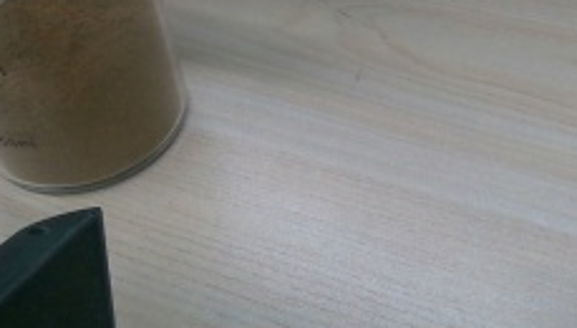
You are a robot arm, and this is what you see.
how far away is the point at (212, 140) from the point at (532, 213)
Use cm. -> About 11.0 centimetres
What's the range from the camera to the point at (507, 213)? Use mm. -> About 169 millimetres
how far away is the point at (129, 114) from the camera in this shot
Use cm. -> About 17.6 centimetres
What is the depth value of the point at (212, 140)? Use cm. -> About 19.8 centimetres
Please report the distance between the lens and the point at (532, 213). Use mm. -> About 168 millimetres
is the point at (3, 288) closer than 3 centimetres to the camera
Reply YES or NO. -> NO
